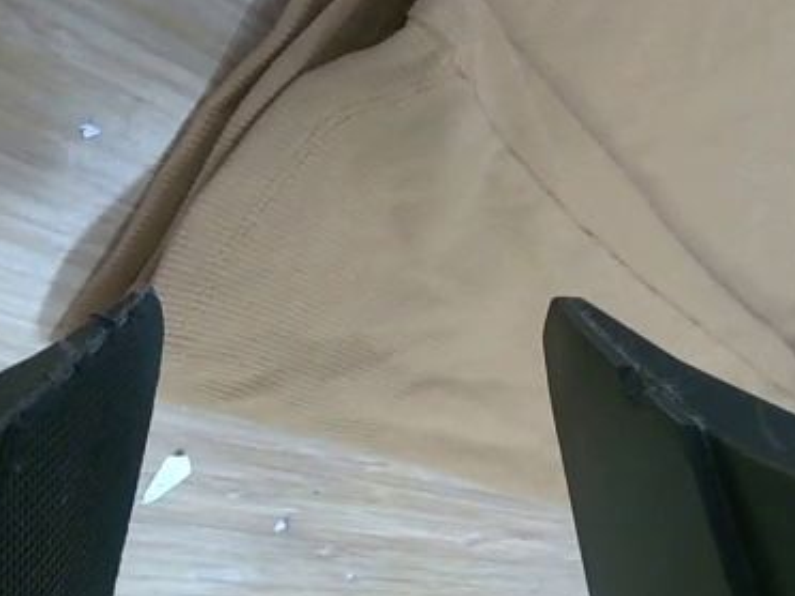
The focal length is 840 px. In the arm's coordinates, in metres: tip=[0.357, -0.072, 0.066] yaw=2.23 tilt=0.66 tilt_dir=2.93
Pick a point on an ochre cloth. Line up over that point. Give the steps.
Ochre cloth: pixel (648, 37)
Where the gripper would land: (240, 193)
Gap right in the image ≈ 0.124 m
Gap up in the image ≈ 0.019 m
Image right, in the arm's axes = (cos(yaw), sin(yaw)) = (cos(2.23), sin(2.23)) = (-0.612, 0.790)
Image up, in the arm's axes = (-sin(yaw), cos(yaw)) = (-0.790, -0.612)
Move = gap right · image right + gap up · image up = 0.124 · (-0.612, 0.790) + 0.019 · (-0.790, -0.612) = (-0.091, 0.086) m
Target = tip + move = (0.357, -0.072) + (-0.091, 0.086) = (0.266, 0.014) m
Distance to move = √((-0.091)² + 0.086²) = 0.125 m
Lined up before the move (within 0.02 m)? 0.125 ≥ 0.02, so no
